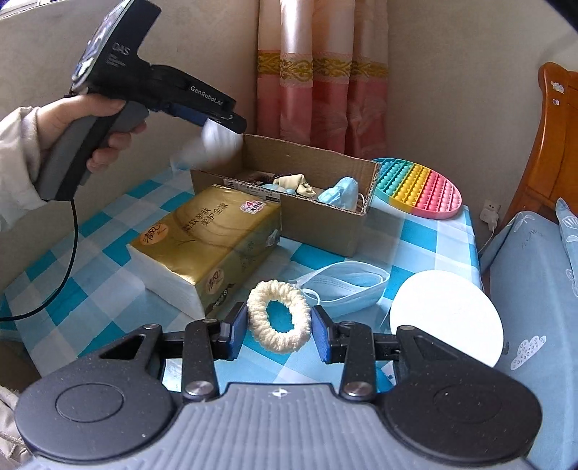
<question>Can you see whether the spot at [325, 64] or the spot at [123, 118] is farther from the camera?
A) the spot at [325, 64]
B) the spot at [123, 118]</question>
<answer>A)</answer>
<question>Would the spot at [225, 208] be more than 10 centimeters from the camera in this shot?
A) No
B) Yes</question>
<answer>B)</answer>
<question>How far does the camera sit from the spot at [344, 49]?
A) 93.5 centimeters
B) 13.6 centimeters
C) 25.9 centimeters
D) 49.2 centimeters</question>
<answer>D)</answer>
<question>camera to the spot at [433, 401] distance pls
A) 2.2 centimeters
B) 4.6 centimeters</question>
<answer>B)</answer>
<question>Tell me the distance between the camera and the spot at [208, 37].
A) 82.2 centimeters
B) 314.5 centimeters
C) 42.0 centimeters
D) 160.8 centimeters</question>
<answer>C)</answer>
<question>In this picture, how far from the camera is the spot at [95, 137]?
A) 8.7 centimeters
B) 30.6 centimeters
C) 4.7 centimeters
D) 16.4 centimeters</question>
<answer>D)</answer>
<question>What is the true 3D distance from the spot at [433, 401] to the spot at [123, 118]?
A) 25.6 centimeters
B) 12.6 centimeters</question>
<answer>A)</answer>
